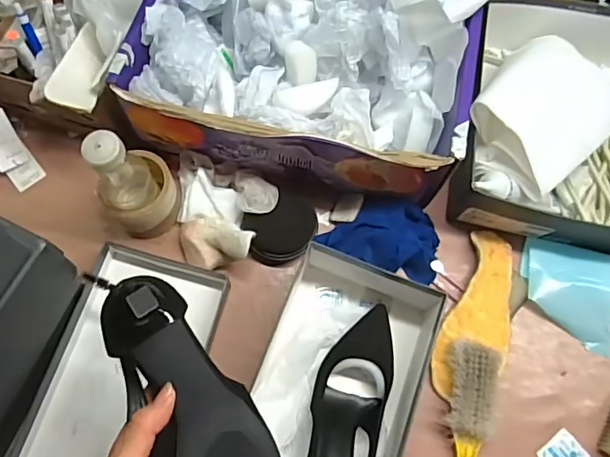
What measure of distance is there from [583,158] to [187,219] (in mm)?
492

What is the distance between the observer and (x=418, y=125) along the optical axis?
1.961 feet

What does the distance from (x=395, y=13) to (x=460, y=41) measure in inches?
3.46

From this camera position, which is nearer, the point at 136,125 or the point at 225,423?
the point at 225,423

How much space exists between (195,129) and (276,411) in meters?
0.330

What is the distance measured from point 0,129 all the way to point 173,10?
0.959 feet

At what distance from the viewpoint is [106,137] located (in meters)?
0.487

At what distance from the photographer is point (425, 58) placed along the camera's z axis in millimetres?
634

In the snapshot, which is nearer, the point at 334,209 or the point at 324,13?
the point at 324,13

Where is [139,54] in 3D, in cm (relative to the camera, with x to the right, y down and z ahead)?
(-20.0, -21.0, 58.0)

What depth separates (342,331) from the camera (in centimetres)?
60.2

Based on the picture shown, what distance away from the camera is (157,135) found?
638 mm

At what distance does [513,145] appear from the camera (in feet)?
1.907

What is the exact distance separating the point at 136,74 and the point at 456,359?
491 mm

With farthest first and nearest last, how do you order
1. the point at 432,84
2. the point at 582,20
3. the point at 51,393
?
the point at 582,20 → the point at 432,84 → the point at 51,393

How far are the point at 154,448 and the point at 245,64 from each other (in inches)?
18.87

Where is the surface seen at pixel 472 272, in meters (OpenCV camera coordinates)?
(0.203, 0.052, 0.645)

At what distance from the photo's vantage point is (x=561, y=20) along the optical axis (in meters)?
0.710

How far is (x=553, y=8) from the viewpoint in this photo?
698 millimetres

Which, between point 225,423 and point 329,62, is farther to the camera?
point 329,62

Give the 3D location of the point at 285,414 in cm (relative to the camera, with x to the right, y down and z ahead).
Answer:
(-2.4, 20.0, 56.3)

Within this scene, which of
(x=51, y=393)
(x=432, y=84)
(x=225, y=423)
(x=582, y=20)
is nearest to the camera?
(x=225, y=423)

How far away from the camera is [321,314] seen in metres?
0.596
